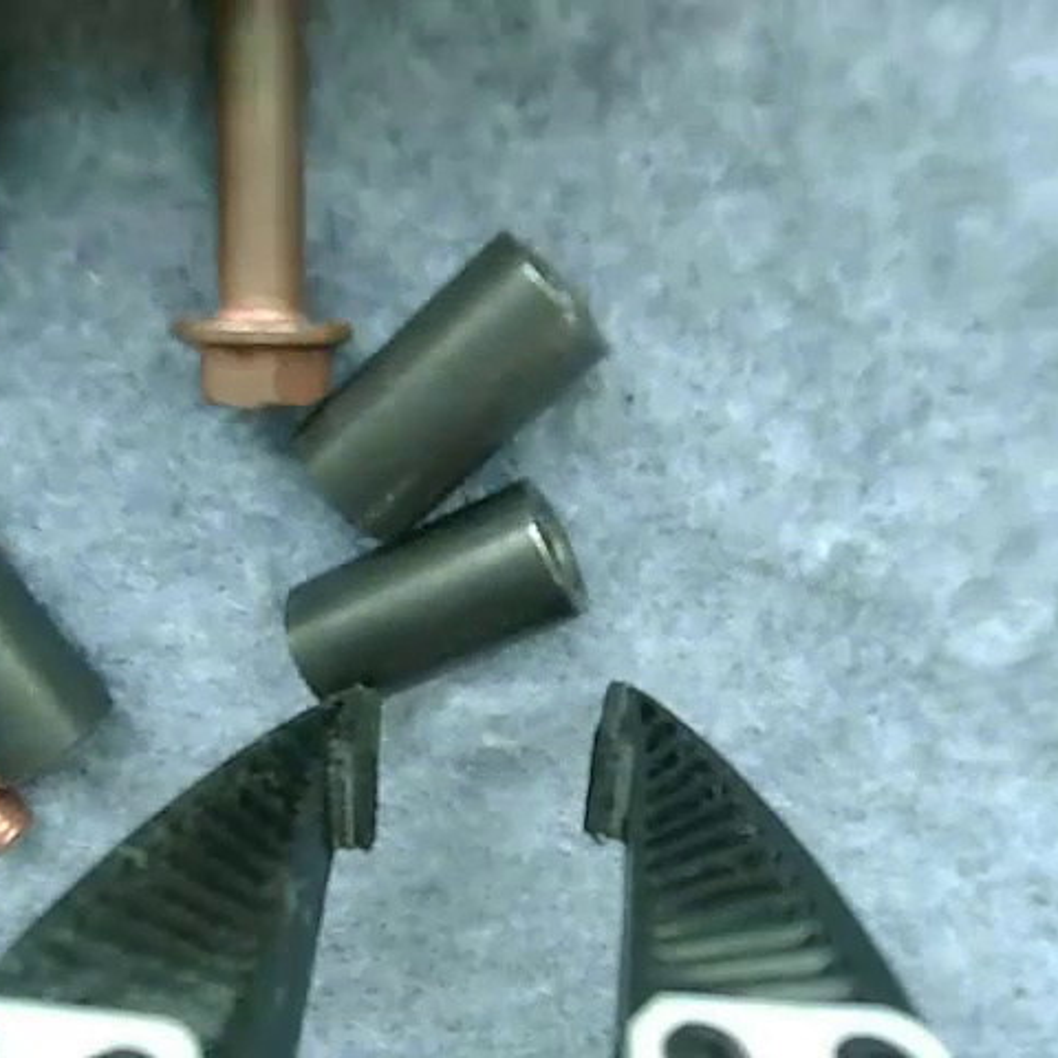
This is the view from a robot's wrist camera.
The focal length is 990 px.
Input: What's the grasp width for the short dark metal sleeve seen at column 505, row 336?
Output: ~1.6 cm
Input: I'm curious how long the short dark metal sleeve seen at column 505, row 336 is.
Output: ~3.5 cm
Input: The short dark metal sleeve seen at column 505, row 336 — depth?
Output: ~10.3 cm
